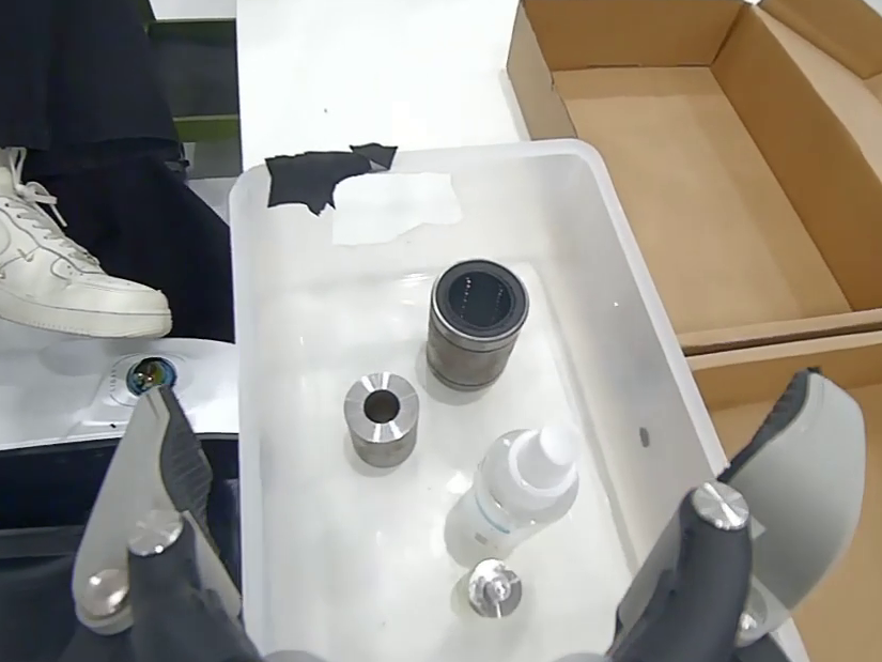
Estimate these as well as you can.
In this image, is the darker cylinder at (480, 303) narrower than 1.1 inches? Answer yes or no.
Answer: No
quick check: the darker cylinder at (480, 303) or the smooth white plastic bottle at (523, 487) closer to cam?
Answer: The smooth white plastic bottle sits closer.
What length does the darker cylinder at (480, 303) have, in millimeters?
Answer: 76 millimeters end to end.
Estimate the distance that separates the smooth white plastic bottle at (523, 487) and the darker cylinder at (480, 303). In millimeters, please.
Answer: I get 136 millimeters.
